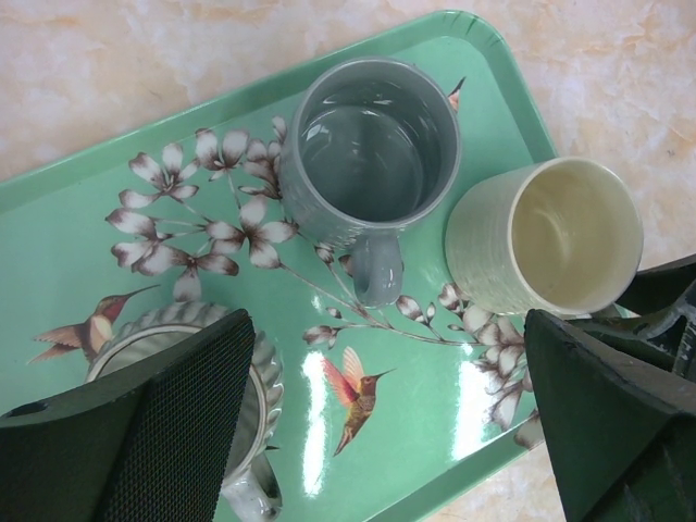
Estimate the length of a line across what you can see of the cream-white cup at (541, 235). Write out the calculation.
Actual size ~ 12.1 cm
Edge pixels: (446, 235), (642, 235)
Apparent size = 642 - 446 = 196 px
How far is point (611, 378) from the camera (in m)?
0.091
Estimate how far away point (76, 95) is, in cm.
29.3
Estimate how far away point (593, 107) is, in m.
0.373
